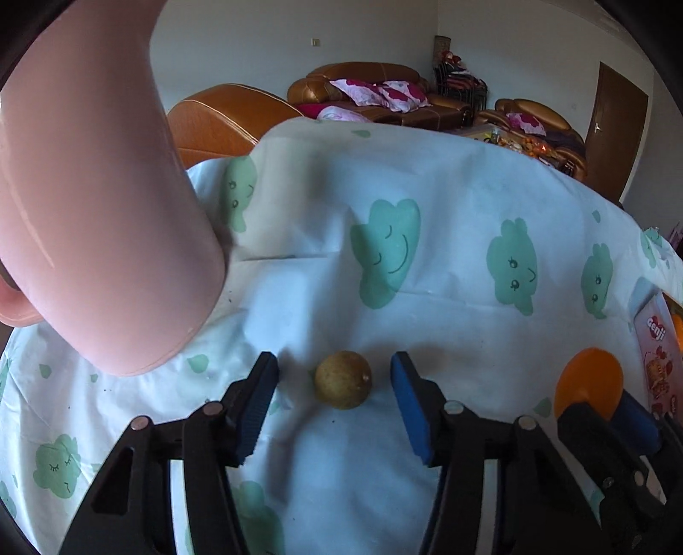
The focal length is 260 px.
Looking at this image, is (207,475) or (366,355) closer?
(207,475)

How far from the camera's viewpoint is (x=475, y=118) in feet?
7.95

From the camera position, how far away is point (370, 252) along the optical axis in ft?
0.51

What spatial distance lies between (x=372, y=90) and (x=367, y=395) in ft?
7.72

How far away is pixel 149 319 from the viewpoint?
0.11 m

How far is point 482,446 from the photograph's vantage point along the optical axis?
0.06 metres

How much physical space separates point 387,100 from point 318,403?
2467 mm

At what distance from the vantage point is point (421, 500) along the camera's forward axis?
80mm

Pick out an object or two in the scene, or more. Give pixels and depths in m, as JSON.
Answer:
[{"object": "small dull brownish fruit", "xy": [343, 379], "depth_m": 0.100}]

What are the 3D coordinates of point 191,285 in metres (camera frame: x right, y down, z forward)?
(-0.081, -0.004, 0.132)

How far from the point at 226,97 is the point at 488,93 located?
3.92 meters

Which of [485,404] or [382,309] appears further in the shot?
[382,309]

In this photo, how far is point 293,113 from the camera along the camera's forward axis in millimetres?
805

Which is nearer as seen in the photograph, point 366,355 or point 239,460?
point 239,460

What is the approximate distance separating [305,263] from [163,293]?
0.08 metres

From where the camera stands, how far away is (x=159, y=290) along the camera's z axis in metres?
0.11

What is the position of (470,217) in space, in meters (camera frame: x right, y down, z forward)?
(0.089, -0.049, 0.149)

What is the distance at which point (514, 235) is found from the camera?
148mm
